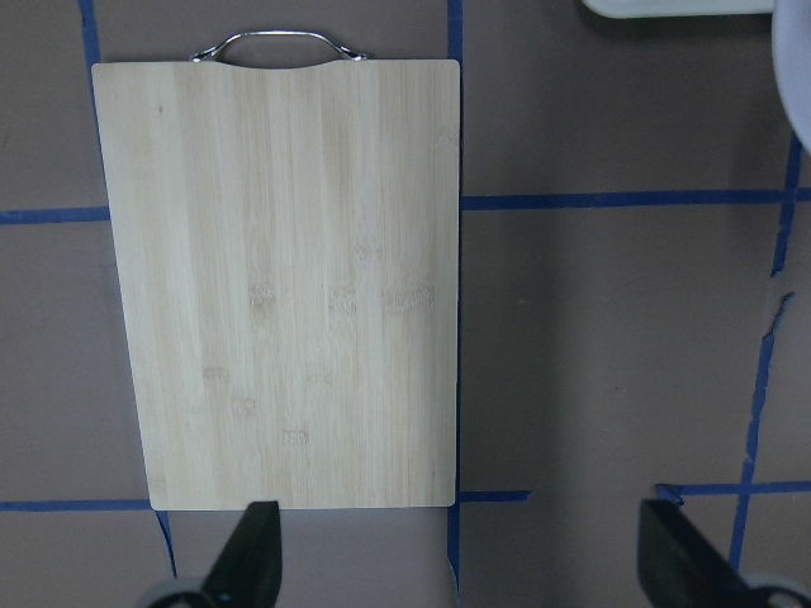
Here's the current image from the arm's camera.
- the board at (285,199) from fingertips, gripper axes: Left 10 cm; up 10 cm; forward 26 cm
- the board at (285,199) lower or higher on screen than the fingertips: Higher
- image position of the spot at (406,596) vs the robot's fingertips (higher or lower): Lower
